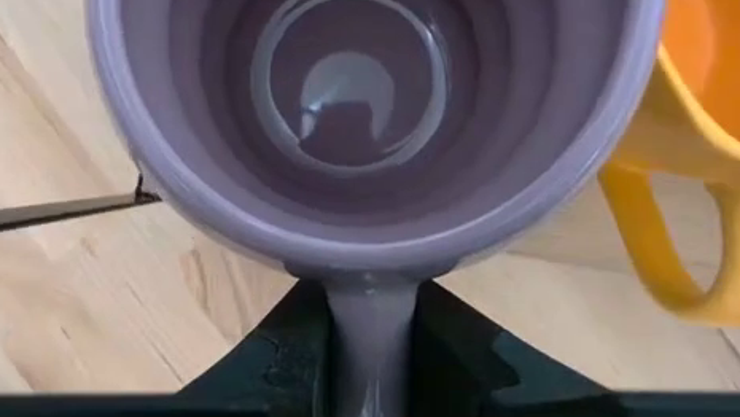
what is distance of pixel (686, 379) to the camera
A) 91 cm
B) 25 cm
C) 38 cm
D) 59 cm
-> B)
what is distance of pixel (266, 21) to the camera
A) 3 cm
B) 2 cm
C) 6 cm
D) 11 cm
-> D)
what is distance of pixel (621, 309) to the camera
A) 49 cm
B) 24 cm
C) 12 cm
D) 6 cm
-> B)
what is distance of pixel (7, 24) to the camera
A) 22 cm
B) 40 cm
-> A)
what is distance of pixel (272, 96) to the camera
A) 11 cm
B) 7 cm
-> A)
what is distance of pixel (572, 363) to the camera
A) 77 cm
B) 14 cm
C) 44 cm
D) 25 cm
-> D)
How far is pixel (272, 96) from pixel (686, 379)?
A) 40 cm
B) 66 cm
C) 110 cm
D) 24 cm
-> D)
